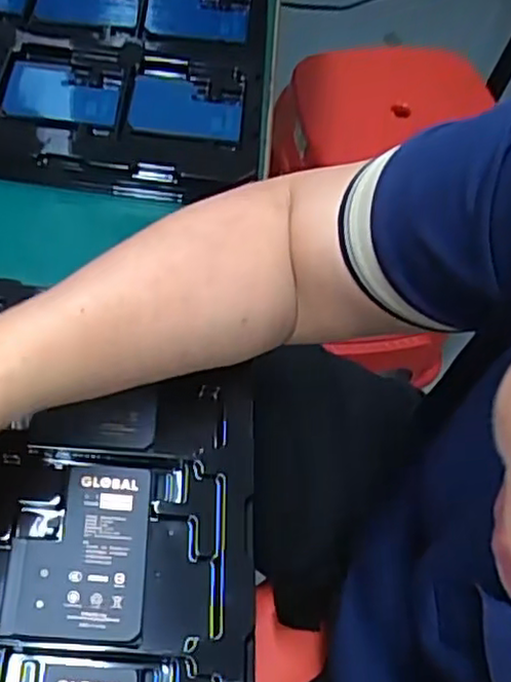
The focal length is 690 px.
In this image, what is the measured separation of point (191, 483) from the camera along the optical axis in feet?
1.185

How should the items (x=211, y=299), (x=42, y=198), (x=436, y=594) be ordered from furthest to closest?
(x=42, y=198) → (x=211, y=299) → (x=436, y=594)

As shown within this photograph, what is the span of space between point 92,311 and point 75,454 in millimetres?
85

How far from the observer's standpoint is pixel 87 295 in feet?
1.045

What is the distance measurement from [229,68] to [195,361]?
1.094ft

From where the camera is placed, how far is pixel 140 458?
358 mm

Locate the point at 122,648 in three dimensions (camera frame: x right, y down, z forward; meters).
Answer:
(-0.062, 0.143, 0.304)

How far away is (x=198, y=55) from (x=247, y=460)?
1.285 feet

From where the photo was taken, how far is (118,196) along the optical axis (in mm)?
533

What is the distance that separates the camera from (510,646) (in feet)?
0.817

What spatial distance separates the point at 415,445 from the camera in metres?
0.513

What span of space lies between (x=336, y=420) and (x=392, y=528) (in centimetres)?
15.6

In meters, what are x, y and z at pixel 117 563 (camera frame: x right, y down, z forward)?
(-0.068, 0.110, 0.327)

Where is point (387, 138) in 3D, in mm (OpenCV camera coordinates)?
(212, -331, 1241)

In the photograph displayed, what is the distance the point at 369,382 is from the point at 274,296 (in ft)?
0.521

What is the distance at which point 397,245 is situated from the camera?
0.321m

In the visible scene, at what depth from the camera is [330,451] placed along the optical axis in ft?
1.722

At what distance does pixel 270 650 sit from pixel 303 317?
0.367m

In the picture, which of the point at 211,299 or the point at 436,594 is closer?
the point at 436,594

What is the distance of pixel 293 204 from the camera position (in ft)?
1.248

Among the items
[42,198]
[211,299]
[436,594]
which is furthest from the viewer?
[42,198]
